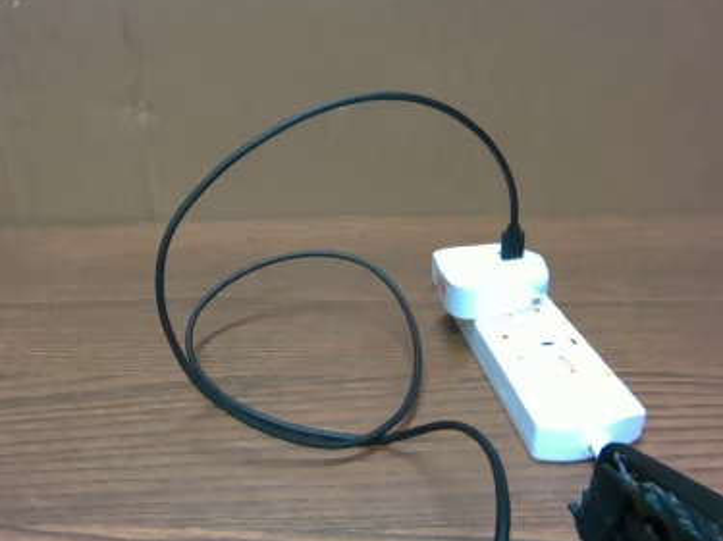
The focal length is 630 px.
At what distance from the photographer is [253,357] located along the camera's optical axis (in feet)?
1.385

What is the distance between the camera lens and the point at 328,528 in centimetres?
30.5

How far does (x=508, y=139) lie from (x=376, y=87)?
13.4cm

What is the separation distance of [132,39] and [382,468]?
43.1cm

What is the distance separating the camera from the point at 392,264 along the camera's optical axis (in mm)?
539

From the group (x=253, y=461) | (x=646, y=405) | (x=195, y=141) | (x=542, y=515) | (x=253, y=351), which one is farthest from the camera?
(x=195, y=141)

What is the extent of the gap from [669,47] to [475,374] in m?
0.361

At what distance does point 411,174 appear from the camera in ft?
2.018

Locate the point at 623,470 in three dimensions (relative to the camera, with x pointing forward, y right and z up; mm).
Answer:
(92, 36, -27)

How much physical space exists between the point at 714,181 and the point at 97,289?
57.6 centimetres

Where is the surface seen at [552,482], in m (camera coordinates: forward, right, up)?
(0.337, 0.096, -0.108)

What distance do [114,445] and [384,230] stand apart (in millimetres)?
333

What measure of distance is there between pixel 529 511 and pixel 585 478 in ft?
0.128

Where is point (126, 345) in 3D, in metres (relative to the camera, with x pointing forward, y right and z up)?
(0.430, -0.167, -0.053)

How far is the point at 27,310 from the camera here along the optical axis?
1.540ft

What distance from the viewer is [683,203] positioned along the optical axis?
64.2cm

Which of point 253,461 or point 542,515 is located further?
point 253,461

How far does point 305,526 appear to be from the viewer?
1.002 ft

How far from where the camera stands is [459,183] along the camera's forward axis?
2.041ft

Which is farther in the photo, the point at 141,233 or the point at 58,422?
the point at 141,233

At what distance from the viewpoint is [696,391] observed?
0.401 m

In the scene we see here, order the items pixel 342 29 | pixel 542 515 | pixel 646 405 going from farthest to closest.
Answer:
pixel 342 29, pixel 646 405, pixel 542 515

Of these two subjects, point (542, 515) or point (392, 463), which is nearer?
point (542, 515)
